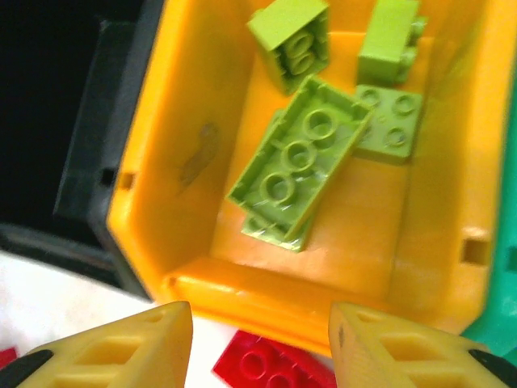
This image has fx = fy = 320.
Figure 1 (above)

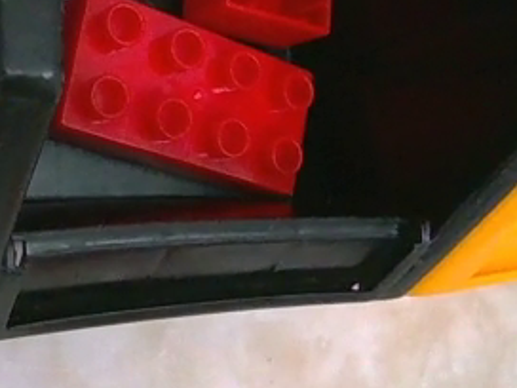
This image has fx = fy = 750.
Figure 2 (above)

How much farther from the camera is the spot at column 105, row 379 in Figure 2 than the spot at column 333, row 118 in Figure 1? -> 47 millimetres
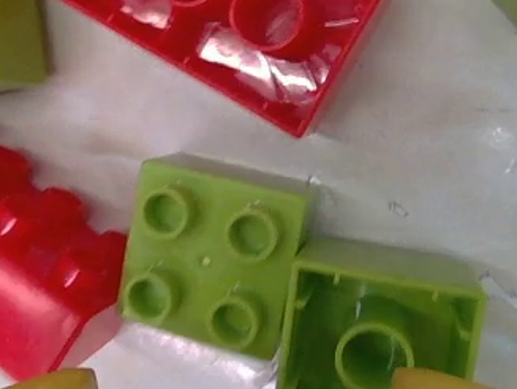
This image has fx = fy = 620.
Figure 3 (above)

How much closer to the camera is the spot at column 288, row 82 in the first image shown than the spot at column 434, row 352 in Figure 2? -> 73 millimetres
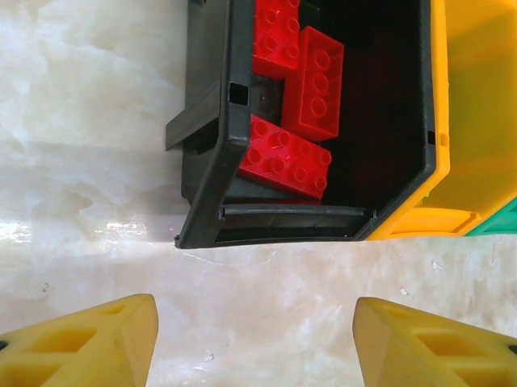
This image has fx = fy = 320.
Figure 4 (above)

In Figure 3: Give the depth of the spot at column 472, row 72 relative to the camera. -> About 118 millimetres
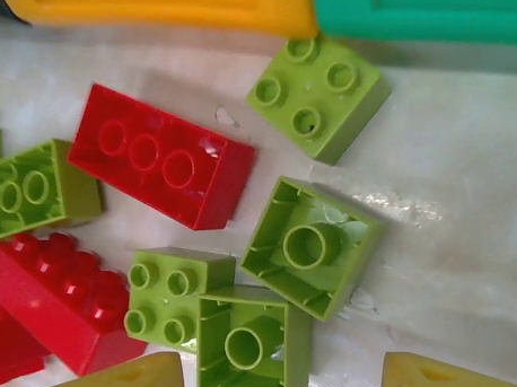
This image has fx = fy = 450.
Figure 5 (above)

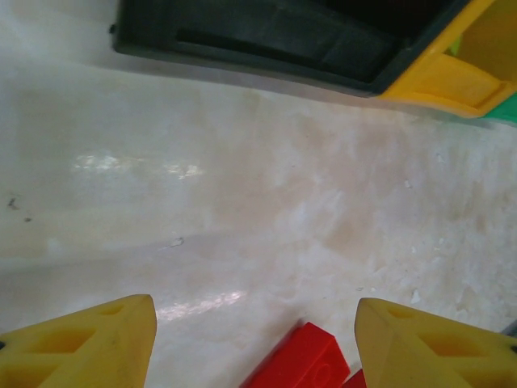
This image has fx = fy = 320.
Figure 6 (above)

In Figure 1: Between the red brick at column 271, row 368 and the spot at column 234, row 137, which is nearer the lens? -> The red brick at column 271, row 368
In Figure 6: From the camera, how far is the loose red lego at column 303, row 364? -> About 158 millimetres
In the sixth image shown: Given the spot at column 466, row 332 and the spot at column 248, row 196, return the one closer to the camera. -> The spot at column 466, row 332
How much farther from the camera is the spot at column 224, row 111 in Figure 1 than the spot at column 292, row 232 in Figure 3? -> 59 millimetres
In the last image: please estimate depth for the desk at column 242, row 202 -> About 150 millimetres
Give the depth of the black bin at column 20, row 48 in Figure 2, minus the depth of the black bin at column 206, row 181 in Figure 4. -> -28 millimetres
